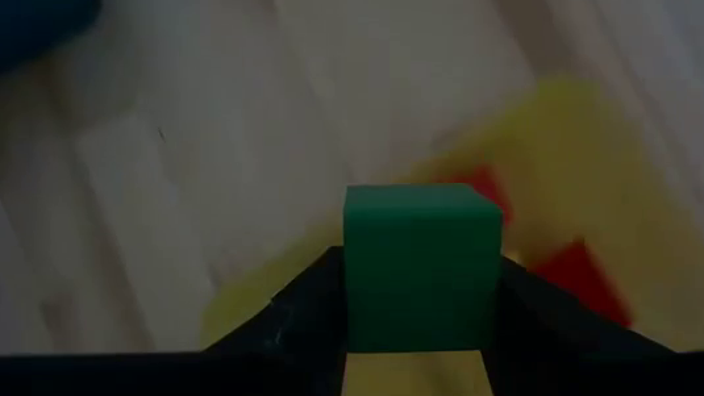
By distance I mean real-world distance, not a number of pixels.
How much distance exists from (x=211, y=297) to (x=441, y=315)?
0.586ft

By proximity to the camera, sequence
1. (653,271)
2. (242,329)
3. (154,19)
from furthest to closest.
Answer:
(154,19) → (653,271) → (242,329)

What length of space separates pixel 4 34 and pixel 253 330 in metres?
0.239

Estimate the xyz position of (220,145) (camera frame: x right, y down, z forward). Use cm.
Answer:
(-7.2, -2.9, 23.6)

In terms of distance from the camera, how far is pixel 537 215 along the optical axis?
0.223m

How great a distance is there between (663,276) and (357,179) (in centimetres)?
17.1

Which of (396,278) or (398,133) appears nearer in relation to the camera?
(396,278)

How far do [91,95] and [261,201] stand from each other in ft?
0.372

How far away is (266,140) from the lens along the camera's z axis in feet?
0.771

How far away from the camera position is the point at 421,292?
0.083m

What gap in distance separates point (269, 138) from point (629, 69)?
20.1 cm

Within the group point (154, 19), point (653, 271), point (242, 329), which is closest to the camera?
point (242, 329)

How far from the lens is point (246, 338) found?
63mm

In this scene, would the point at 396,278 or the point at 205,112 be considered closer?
the point at 396,278

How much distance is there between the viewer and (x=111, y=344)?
0.236 m

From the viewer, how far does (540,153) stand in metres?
0.225

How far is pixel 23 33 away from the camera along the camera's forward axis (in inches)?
8.69

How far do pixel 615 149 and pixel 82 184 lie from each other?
0.292 metres

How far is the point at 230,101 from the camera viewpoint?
9.33 inches

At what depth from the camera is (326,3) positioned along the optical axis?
23.6 cm

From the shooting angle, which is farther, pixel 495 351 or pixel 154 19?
pixel 154 19

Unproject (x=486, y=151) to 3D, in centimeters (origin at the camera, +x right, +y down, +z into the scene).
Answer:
(7.3, -2.5, 22.7)

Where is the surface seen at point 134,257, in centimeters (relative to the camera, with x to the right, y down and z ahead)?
(-11.7, 3.2, 23.7)
